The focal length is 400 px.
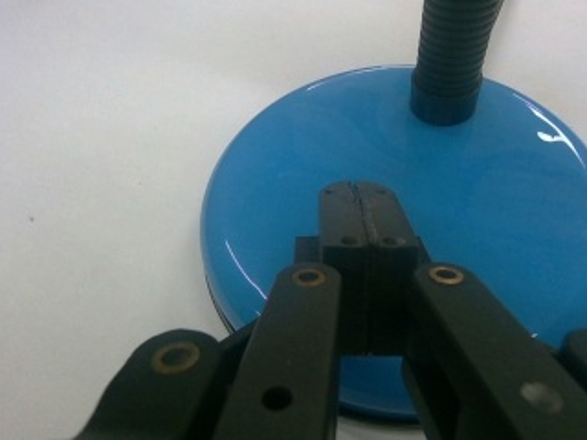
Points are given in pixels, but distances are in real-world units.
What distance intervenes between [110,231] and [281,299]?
123 millimetres

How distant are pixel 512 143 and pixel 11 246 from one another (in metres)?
0.195

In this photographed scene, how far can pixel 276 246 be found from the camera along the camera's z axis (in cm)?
12.1

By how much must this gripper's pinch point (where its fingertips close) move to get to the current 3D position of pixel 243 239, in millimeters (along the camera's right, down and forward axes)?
(-33, 0, 14)

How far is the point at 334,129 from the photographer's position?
5.76 inches

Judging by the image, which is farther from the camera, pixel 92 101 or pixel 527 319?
pixel 92 101

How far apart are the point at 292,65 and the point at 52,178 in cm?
12.9

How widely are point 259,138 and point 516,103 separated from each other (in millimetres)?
97

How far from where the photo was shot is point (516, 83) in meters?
0.184

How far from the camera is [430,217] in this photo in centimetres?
11.9

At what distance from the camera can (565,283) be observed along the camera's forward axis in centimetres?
10.3

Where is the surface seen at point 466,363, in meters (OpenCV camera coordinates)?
(0.023, 0.019, 0.052)

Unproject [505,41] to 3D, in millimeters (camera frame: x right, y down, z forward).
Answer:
(113, -95, 203)

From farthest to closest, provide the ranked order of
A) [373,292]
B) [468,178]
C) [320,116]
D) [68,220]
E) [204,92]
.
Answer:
[204,92] → [68,220] → [320,116] → [468,178] → [373,292]

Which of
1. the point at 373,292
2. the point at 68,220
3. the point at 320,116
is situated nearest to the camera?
the point at 373,292

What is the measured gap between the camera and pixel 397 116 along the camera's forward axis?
146 millimetres

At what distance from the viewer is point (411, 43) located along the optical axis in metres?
0.214

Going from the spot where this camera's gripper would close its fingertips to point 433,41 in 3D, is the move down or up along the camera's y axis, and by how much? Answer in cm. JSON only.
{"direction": "up", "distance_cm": 6.3}

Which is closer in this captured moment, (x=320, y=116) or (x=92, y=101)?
(x=320, y=116)

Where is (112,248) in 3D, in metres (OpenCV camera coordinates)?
(-0.070, 0.011, 0.161)

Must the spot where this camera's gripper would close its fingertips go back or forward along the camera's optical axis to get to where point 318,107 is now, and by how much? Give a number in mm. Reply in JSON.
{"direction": "forward", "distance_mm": 43}

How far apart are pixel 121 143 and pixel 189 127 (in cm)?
3.3

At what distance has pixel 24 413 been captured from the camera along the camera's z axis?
12.9 centimetres

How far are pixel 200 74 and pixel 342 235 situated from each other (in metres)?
0.173

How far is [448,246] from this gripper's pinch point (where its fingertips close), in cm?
2.8

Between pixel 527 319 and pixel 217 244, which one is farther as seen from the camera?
pixel 217 244

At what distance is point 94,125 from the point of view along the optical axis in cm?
20.7
